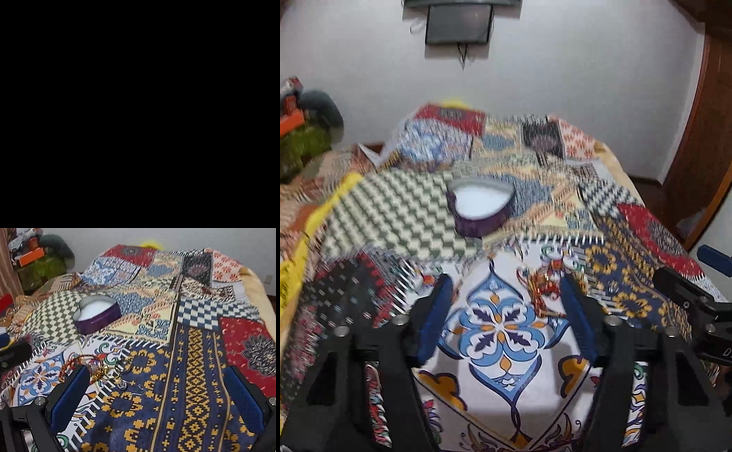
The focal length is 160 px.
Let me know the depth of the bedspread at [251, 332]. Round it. roughly 10 in
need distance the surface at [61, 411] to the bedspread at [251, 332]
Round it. roughly 13 in
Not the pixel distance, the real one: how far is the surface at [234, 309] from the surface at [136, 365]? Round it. roughly 11 in
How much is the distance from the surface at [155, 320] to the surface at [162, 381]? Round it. roughly 5 in
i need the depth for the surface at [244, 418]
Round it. roughly 3 in
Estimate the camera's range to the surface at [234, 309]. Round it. roughly 12 in
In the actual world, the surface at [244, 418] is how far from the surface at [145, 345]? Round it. roughly 7 in
